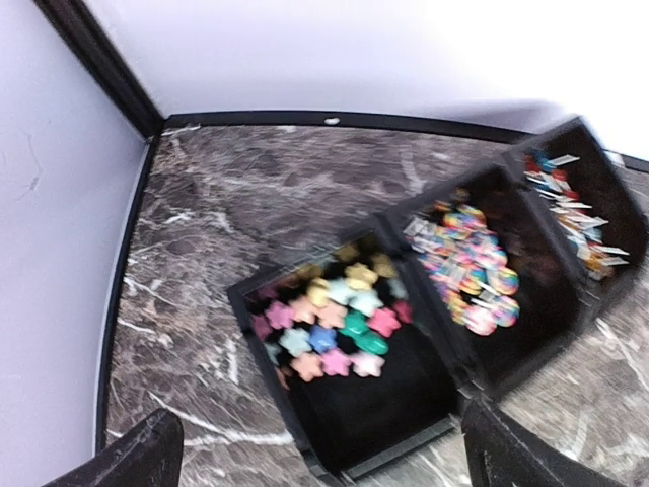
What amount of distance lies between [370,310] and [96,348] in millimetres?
306

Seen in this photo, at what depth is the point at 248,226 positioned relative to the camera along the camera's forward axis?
0.333 metres

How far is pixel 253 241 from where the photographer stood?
328mm

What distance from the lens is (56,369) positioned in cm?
26.9

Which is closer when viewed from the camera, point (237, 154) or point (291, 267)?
point (291, 267)

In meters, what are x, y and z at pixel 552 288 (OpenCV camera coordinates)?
(0.197, 0.036, 0.244)

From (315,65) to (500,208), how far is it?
0.223 metres

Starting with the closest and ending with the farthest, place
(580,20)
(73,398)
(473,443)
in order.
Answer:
(473,443) < (580,20) < (73,398)

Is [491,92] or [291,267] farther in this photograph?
[491,92]

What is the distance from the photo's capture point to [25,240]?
241mm

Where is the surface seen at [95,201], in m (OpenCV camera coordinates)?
(-0.251, -0.050, 0.341)

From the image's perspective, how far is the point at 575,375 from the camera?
261mm

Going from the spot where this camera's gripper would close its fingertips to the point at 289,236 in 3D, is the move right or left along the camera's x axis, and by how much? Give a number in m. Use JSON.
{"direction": "left", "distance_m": 0.027}

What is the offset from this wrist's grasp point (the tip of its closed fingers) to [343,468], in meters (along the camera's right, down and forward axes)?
(0.018, 0.115, 0.135)

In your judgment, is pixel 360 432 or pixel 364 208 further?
pixel 364 208

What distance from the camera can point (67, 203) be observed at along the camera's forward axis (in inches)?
11.60

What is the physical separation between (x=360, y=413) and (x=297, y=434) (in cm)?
8.7

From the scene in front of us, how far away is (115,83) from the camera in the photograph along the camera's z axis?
12.60 inches

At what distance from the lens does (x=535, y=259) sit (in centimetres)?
25.7

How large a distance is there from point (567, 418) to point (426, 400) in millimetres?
157

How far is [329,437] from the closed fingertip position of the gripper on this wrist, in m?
0.204

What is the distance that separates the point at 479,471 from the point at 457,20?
12.29 inches

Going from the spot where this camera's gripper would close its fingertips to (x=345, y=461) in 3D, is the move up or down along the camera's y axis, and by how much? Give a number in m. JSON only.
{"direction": "down", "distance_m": 0.119}

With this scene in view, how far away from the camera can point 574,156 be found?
0.280 meters

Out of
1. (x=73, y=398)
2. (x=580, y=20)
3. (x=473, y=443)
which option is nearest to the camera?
(x=473, y=443)

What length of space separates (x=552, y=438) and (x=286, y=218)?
34.3 cm

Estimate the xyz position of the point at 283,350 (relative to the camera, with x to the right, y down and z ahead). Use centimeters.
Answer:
(-2.7, 8.8, 28.1)
